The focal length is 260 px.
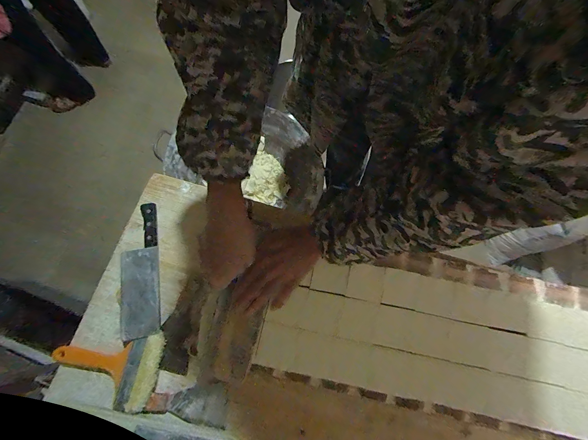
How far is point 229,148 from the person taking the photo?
1.088ft

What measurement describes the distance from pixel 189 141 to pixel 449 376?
22.95 inches

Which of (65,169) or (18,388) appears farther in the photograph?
(18,388)

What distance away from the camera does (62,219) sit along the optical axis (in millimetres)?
761

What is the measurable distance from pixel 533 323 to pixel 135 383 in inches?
29.49

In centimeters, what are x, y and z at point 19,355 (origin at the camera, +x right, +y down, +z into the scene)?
(-78.4, 38.7, 75.4)

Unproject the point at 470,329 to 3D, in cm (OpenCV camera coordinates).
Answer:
(33.2, 20.5, 49.6)

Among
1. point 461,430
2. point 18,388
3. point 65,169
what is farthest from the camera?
point 18,388

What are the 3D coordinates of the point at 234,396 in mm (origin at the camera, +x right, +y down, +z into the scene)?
(-109, 325, 487)

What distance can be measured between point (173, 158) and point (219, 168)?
0.600 m

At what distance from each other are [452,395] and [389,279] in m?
0.227

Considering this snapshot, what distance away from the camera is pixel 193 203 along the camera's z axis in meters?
0.590

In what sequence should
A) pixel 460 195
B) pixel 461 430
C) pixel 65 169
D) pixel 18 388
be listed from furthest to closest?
pixel 18 388
pixel 65 169
pixel 461 430
pixel 460 195

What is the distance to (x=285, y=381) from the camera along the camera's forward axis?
0.494 meters

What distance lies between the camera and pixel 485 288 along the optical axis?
1.739 feet

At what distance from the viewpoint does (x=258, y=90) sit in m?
0.336

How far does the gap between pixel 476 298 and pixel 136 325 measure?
666 mm

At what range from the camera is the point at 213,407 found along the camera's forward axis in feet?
1.591

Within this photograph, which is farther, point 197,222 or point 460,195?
point 197,222

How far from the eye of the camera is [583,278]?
1001mm

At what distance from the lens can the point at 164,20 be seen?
0.994 ft

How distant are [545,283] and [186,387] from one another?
74.0 cm

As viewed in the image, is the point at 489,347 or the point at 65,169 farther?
the point at 65,169
